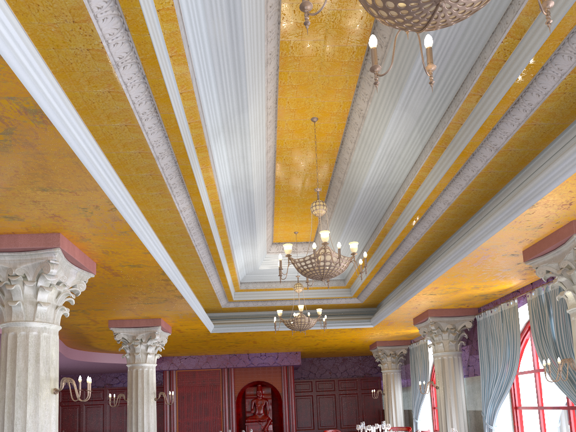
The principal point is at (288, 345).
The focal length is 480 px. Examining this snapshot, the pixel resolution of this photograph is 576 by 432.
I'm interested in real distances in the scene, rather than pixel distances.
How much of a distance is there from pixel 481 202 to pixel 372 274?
362 centimetres

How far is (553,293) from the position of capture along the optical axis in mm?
7256

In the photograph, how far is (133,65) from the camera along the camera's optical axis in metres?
3.50

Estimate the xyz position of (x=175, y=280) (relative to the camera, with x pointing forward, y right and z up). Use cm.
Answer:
(709, -165, 95)

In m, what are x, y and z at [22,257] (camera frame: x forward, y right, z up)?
(5.05, -2.79, 0.92)

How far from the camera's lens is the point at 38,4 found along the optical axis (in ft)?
9.39

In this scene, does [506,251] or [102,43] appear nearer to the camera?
[102,43]

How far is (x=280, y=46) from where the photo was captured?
482cm

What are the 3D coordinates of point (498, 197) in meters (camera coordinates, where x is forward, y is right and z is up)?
(5.84, 2.55, 1.80)

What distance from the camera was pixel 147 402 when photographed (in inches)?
384

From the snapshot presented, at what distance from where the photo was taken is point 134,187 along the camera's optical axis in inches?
206

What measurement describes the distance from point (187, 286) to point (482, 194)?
450cm

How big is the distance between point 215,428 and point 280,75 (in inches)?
505

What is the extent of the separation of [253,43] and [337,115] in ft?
6.44

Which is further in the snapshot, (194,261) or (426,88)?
(194,261)

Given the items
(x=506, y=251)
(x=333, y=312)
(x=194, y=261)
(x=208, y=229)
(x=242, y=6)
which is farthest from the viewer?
(x=333, y=312)

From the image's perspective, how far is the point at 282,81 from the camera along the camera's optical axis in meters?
5.34

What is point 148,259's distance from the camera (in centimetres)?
593

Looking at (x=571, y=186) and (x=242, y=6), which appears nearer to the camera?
(x=242, y=6)

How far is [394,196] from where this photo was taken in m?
6.83

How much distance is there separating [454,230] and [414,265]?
1686 millimetres

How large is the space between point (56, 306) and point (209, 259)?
10.3 feet

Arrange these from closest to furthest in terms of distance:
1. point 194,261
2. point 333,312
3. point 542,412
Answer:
point 194,261
point 542,412
point 333,312
